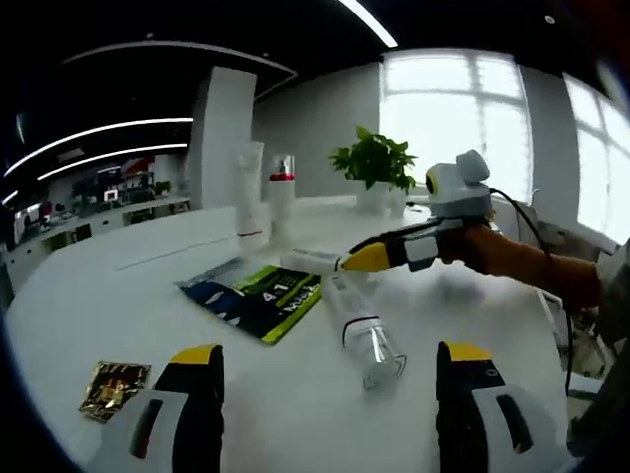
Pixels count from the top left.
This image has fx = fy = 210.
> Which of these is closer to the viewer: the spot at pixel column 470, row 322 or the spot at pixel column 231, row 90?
The spot at pixel column 470, row 322.
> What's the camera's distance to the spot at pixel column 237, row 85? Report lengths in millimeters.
2248 mm.
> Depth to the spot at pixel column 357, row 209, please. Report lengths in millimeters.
799 mm.
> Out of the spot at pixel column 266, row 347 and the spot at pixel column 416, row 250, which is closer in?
The spot at pixel column 266, row 347.
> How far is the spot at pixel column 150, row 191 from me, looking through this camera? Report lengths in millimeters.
2723 mm.
